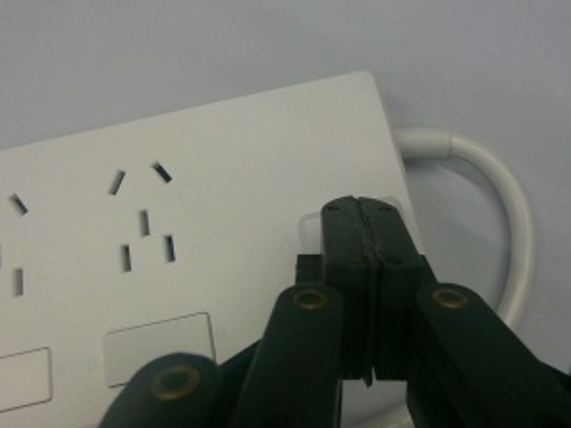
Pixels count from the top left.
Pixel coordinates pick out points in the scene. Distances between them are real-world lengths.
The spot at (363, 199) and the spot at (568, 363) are 82 millimetres apart.
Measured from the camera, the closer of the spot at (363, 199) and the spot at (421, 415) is the spot at (421, 415).
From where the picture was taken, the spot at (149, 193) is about 128 millimetres away.
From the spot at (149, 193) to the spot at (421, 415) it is 95 millimetres.
